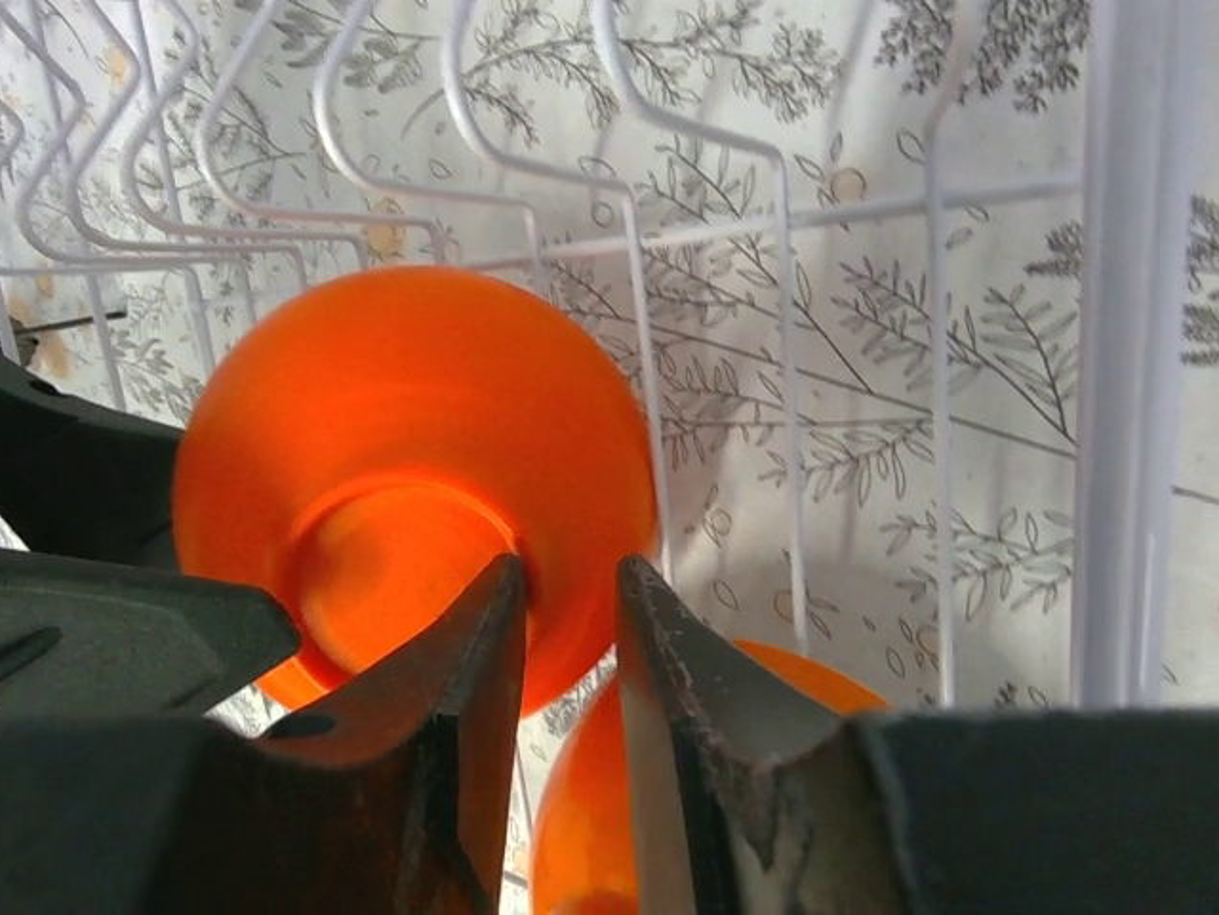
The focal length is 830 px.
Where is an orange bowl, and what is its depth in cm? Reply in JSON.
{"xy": [416, 439], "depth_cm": 15.1}
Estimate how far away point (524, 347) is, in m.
0.16
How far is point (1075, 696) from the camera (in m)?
0.17
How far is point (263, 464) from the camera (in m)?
0.15
